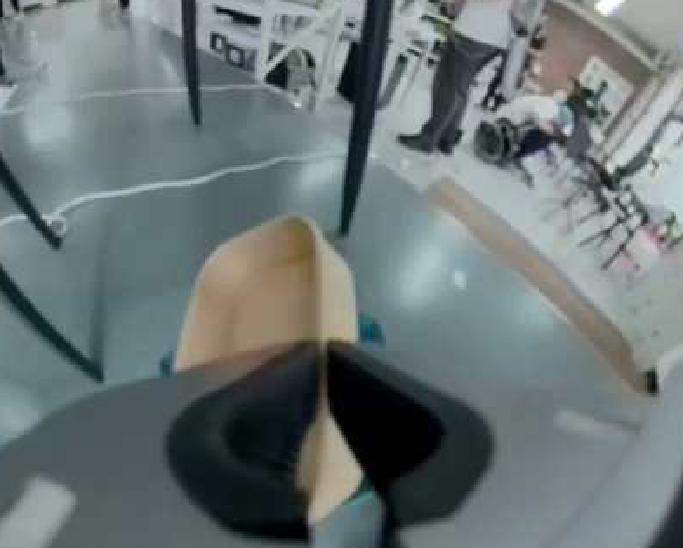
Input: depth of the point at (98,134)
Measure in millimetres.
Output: That's 580 millimetres.
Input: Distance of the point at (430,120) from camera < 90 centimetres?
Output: nope
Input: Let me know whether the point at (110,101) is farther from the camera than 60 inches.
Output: nope
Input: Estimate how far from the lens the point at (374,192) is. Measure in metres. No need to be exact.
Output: I'd say 0.84 metres.
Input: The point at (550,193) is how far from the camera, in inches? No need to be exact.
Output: Somewhere near 87 inches.
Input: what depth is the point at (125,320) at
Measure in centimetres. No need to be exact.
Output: Around 42 centimetres.
